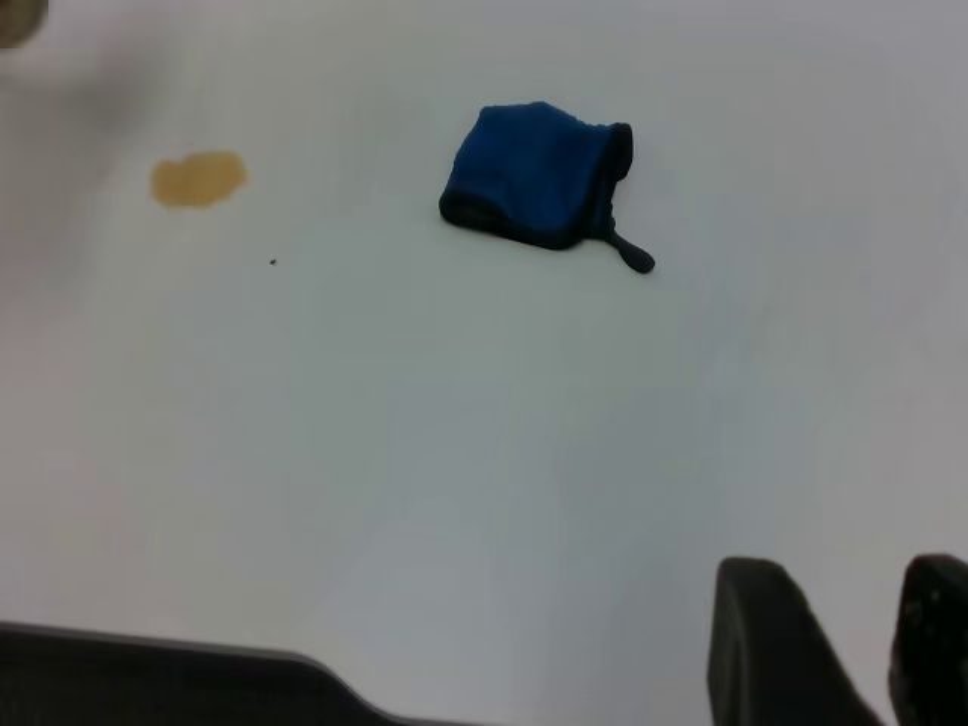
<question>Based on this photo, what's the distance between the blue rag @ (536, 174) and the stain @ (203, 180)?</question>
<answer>Estimated: 229 millimeters.</answer>
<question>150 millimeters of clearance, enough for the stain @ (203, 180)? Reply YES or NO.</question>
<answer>YES.</answer>
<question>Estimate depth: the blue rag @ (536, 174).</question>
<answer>Estimated at 624 millimeters.</answer>
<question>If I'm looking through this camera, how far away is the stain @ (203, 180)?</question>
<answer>It's 637 millimeters away.</answer>
